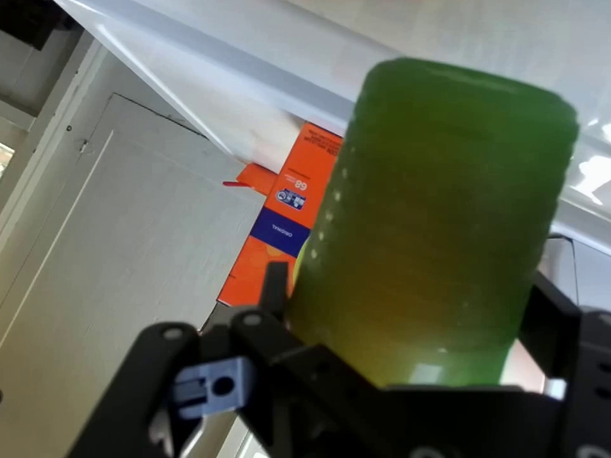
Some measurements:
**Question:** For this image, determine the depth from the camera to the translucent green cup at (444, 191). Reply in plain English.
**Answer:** The translucent green cup at (444, 191) is at a depth of 11.9 centimeters.

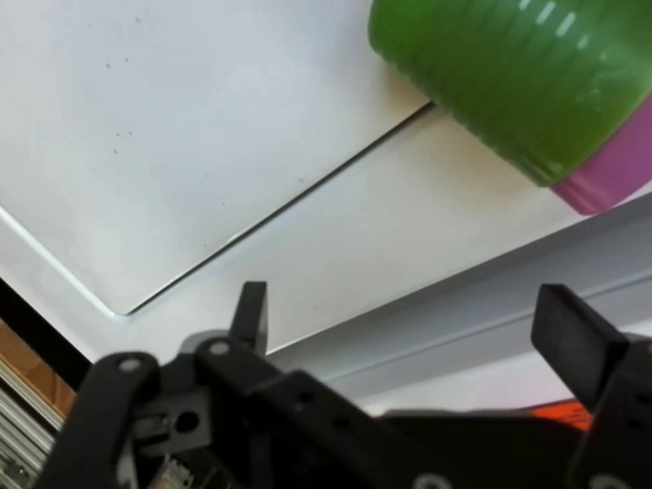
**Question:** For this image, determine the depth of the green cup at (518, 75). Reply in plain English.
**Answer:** The green cup at (518, 75) is at a depth of 14.9 centimeters.

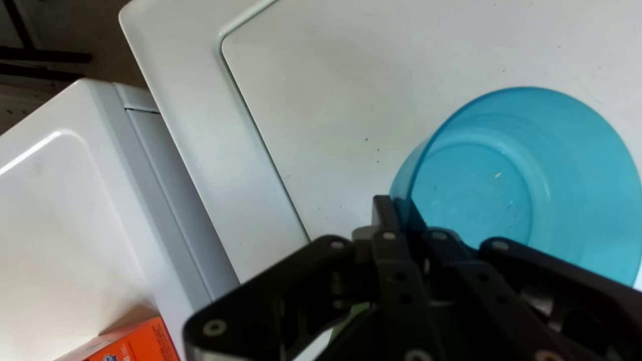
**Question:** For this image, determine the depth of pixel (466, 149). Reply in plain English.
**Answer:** Pixel (466, 149) is at a depth of 19.8 centimeters.

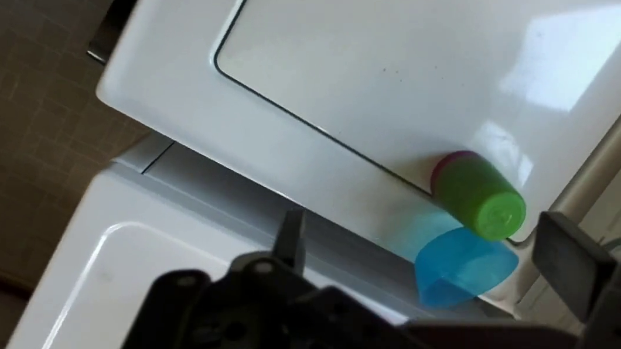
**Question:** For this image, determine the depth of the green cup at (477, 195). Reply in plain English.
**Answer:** The green cup at (477, 195) is at a depth of 40.7 centimeters.

